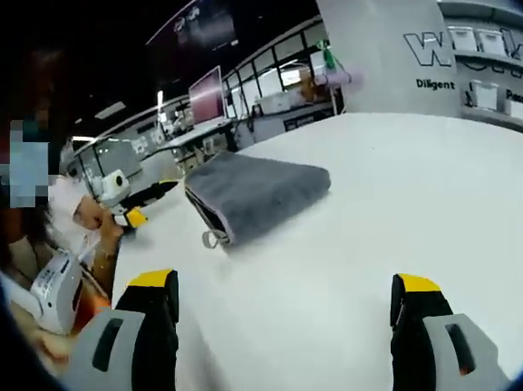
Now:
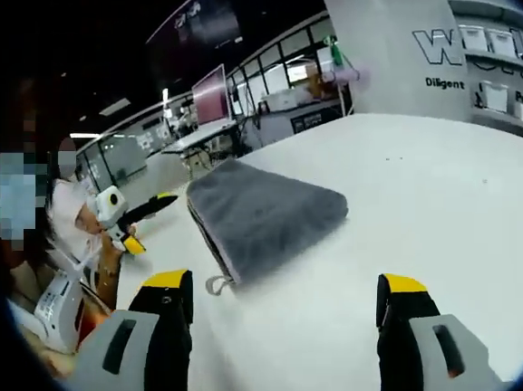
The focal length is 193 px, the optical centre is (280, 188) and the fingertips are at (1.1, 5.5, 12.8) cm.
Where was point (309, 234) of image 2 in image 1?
[296, 203]
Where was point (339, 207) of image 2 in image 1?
[322, 180]
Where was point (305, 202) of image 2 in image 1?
[293, 176]
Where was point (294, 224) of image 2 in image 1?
[283, 193]
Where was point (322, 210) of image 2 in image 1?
[307, 182]
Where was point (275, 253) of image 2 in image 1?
[266, 217]
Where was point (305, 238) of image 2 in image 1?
[292, 206]
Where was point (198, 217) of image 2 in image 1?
[196, 197]
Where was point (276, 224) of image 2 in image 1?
[267, 192]
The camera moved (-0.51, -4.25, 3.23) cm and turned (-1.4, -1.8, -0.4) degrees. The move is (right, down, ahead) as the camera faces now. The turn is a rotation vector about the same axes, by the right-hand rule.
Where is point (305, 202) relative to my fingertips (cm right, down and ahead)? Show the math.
Same point in image 1: (293, 176)
Lens distortion: small
With the camera's turn undone = (293, 176) rotated by (1.4, 1.8, 0.4) degrees = (299, 171)
Disparity in y = 171 − 202 = -31 px
Pixels from centre = 171 − 188 = -17 px
Depth = (focal length × move down − pixels from centre × move ahead) ÷ disparity = (193 × (-4.25) − (-17) × 3.23) ÷ (-31) = (-820.25 − (-54.91)) ÷ (-31) = -765.34 ÷ (-31) = 24.7 cm
Right of the camera = (x − centre x) × depth ÷ focal length = (305 − 280) × 24.7 ÷ 193 = 3.2 cm
Down from the camera = (y − centre y) × depth ÷ focal length = (202 − 188) × 24.7 ÷ 193 = 1.8 cm
From the fingertips = (right, down, depth) − fingertips = (3.2, 1.8, 24.7) − (1.1, 5.5, 12.8) = (2.1, -3.7, 11.9) cm
Is that point where the fingertips would close? no
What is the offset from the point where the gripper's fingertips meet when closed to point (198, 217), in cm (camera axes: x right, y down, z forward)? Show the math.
Same point in image 1: (196, 197)
Lens distortion: too large to triangulate
Estimated depth ≈ 31.8 cm
Right of the camera ≈ -14.6 cm
Down from the camera ≈ 5.2 cm
From the fingertips = (right, down, depth) − fingertips = (-14.6, 5.2, 31.8) − (1.1, 5.5, 12.8) = (-15.7, -0.3, 19.0) cm
Is that point where the fingertips would close? no
